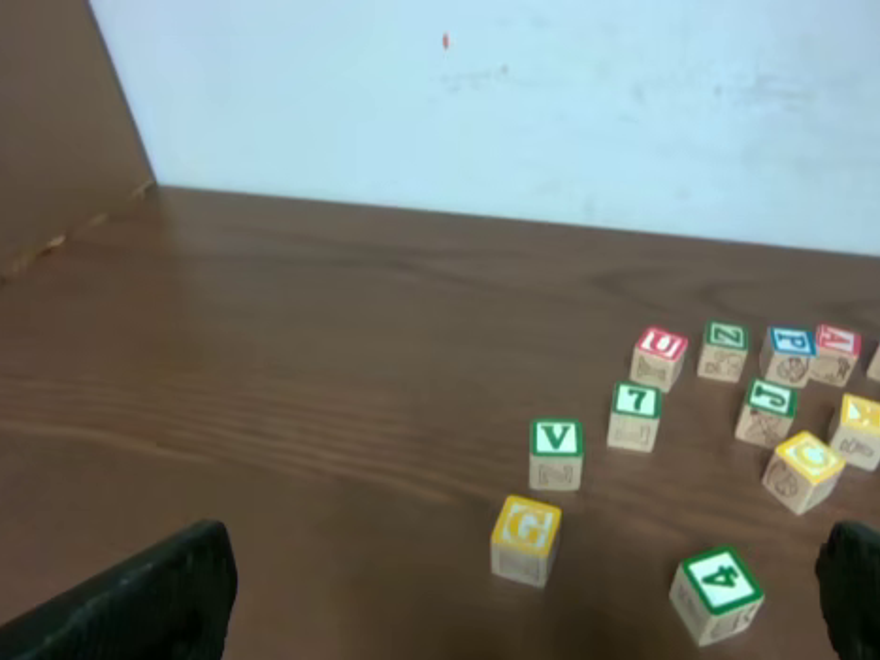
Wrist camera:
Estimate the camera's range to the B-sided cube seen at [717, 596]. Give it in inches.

11.3 inches

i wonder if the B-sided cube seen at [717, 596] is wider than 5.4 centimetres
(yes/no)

no

